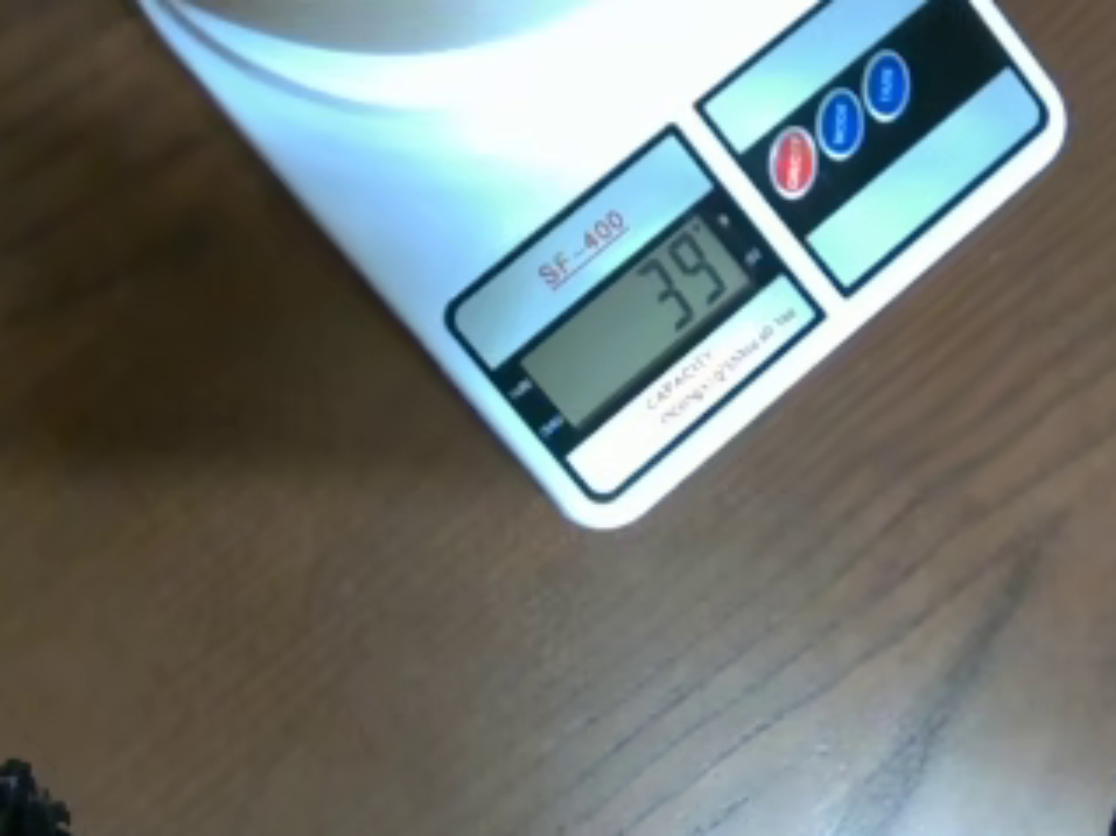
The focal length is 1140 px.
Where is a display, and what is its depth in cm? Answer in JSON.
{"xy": [662, 302], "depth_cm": 25.2}
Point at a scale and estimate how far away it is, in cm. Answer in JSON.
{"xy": [638, 197], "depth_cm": 25.1}
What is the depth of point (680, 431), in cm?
25.2
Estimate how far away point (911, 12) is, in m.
0.261
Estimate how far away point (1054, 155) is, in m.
0.267
